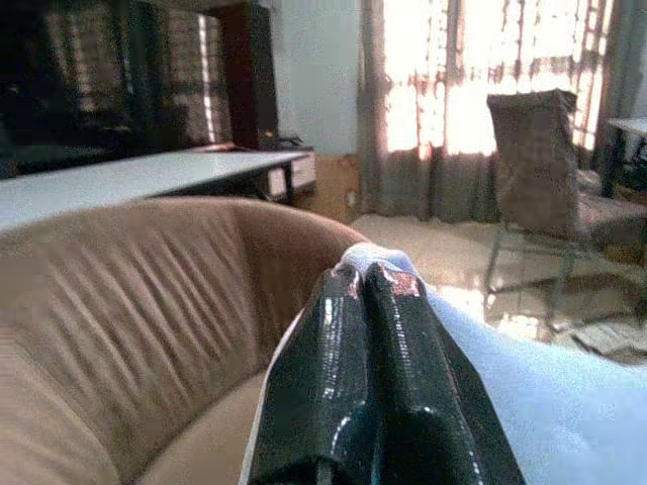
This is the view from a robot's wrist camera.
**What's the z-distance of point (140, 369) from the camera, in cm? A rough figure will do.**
59

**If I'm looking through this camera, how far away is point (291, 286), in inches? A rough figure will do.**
31

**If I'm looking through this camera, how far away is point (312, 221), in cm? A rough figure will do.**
83

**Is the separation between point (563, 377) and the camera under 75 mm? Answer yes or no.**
No

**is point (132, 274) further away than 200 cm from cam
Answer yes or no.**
No

